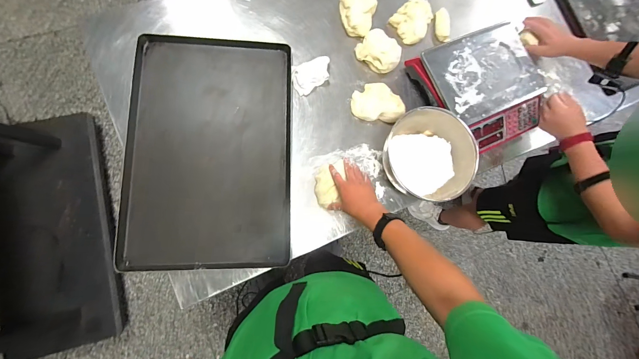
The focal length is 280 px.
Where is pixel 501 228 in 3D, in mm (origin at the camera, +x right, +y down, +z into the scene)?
(678, 182, 1034)

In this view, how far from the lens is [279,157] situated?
721mm

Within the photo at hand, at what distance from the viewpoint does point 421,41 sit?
82.1 cm

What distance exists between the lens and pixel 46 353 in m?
1.12

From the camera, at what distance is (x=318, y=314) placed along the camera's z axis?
442mm

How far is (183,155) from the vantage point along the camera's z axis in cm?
69.9

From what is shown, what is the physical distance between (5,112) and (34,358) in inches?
43.37

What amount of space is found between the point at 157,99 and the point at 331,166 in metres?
0.47

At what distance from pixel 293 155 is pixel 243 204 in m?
0.18

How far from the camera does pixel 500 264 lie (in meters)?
1.52

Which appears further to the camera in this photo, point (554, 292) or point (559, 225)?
point (554, 292)

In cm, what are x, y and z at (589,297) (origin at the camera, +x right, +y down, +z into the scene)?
(150.0, 65.7, 154.4)

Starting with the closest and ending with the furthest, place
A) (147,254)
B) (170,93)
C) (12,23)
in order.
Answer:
(147,254) < (170,93) < (12,23)

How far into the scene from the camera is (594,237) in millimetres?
728

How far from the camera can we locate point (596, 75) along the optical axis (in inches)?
30.00

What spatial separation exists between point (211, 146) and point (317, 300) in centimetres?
46.8

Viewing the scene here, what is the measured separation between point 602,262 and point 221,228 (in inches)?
80.99

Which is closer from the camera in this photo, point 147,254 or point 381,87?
point 147,254

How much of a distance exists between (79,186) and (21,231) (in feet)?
0.80

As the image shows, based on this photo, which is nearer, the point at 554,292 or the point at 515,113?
the point at 515,113

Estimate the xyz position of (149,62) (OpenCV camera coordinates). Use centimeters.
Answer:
(-43.3, -29.9, 70.5)

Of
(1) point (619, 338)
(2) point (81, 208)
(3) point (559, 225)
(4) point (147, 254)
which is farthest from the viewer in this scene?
(1) point (619, 338)

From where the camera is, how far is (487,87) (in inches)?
27.88
